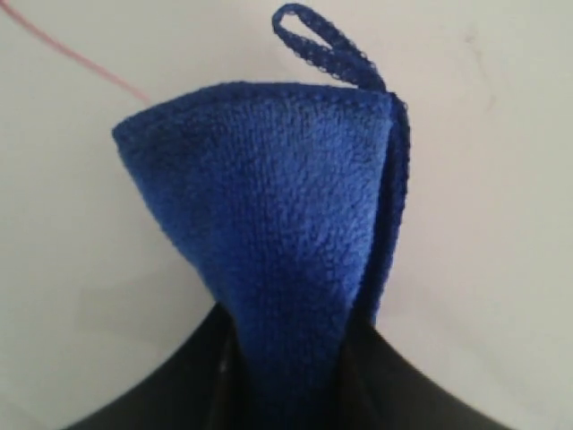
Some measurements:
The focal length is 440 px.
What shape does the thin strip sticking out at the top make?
A narrow loop
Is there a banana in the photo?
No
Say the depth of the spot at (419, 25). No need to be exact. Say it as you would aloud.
fifteen centimetres
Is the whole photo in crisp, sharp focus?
No, it's somewhat blurry
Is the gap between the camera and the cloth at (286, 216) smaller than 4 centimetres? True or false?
false
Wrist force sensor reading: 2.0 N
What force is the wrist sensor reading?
2.0 N
